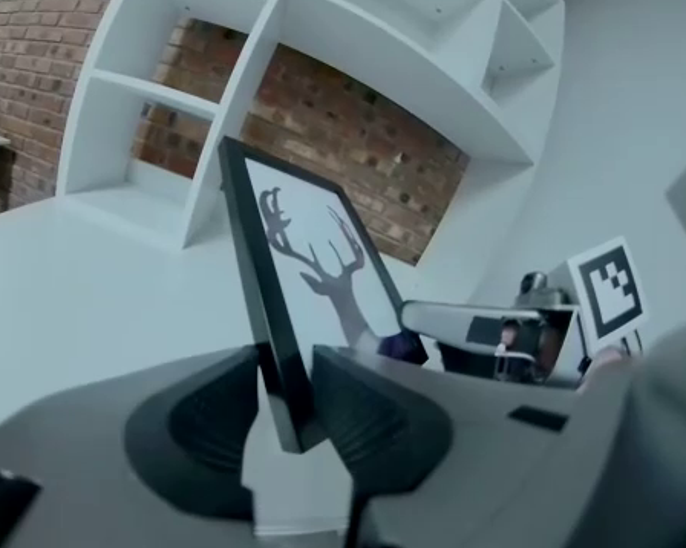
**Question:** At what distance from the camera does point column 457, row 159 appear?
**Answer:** About 78.1 centimetres.

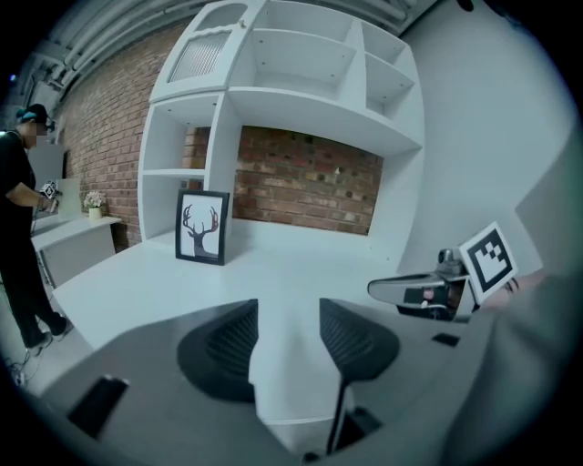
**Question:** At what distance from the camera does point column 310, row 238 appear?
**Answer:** About 63.7 centimetres.

